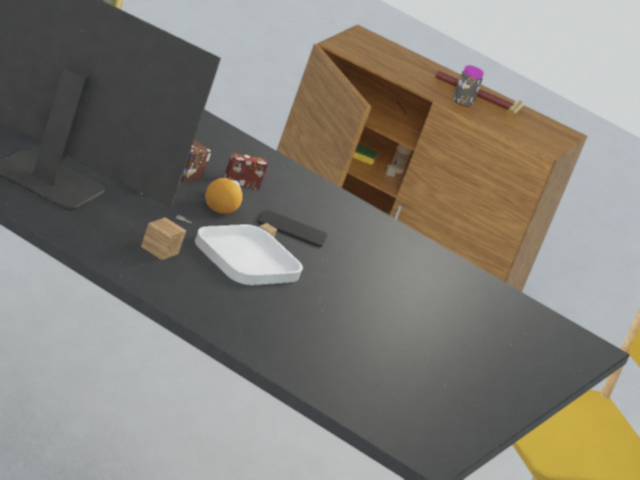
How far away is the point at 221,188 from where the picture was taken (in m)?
4.751

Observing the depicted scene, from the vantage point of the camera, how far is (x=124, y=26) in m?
4.459

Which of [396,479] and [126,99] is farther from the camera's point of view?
[396,479]

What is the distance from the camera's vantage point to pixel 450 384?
4.427 meters

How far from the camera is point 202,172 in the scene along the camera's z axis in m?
4.910

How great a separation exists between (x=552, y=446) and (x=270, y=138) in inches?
103.94

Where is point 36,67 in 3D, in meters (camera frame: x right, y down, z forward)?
(-0.622, -0.379, 4.574)

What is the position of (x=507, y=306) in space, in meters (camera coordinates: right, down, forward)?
(0.437, 0.155, 4.854)

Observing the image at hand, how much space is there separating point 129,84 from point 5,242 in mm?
1977

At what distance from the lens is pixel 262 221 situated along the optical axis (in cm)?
481.0

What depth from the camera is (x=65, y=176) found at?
184.26 inches

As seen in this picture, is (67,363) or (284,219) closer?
(284,219)

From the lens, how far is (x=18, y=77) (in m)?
4.599

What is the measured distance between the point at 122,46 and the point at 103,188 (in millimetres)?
374

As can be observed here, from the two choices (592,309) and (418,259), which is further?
(592,309)

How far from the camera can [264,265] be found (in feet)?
15.183

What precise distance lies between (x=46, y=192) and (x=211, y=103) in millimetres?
3283
